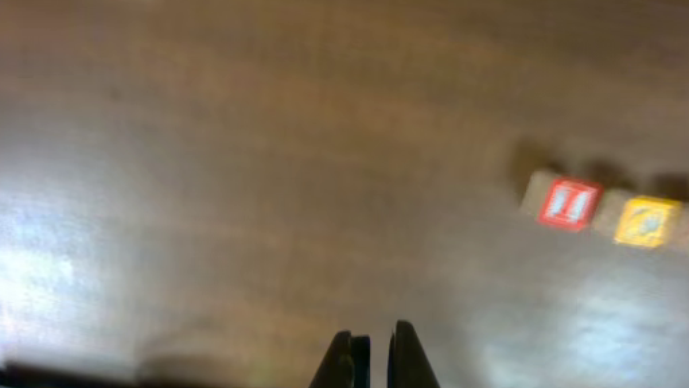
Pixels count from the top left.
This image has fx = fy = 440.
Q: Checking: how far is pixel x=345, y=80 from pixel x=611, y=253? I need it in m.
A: roughly 0.235 m
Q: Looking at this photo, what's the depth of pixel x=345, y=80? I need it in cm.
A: That's 29.5 cm.
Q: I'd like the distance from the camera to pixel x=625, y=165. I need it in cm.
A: Roughly 30.2 cm from the viewpoint.
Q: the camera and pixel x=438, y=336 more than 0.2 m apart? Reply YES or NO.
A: YES
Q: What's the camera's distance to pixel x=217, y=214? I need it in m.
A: Its depth is about 0.319 m.
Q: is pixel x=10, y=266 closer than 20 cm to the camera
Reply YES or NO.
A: NO
